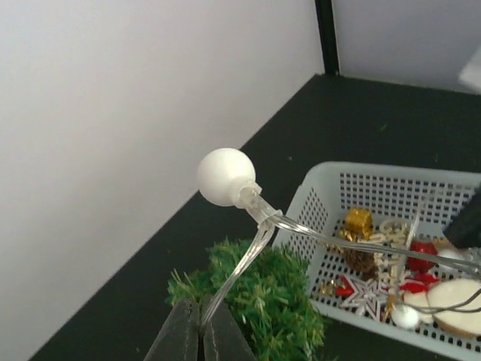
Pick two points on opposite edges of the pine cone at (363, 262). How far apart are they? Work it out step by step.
Actual size ≈ 3.8 cm
Opposite edges: (349, 267), (373, 259)
Size in pixels = √((373 − 349)² + (267 − 259)²) = 25 px
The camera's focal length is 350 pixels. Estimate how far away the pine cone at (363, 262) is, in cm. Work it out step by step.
Distance = focal length × actual size / size in pixels = 350 × 3.8 / 25 = 53.2 cm
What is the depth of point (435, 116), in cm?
71.7
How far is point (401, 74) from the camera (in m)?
0.857
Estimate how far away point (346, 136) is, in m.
0.776
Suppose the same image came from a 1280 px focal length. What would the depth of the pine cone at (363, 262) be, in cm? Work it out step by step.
Distance = focal length × actual size / size in pixels = 1280 × 3.8 / 25 = 194.6 cm
